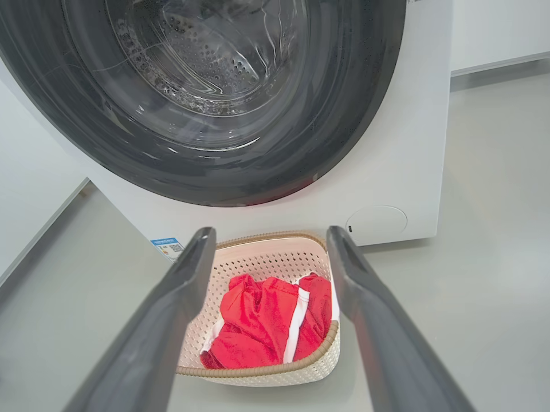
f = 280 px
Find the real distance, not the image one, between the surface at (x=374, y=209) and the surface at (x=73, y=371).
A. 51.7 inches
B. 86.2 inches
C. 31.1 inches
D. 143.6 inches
C
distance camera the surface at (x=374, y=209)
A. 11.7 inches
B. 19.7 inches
B
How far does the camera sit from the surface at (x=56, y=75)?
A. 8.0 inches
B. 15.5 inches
B
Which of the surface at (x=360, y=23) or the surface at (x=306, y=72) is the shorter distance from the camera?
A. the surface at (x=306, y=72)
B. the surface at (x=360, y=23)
B
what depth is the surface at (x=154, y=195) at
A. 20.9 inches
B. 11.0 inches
A
